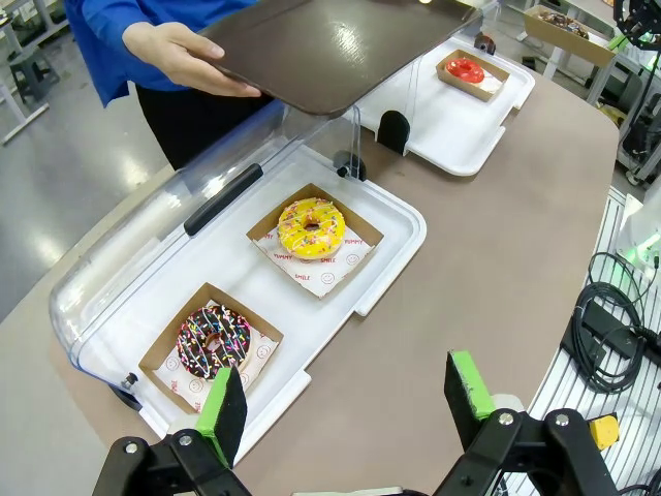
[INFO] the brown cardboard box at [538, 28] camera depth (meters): 0.407
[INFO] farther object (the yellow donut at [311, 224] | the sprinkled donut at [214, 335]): yellow donut
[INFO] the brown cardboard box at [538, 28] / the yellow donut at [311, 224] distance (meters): 0.444
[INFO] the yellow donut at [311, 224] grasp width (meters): 0.090
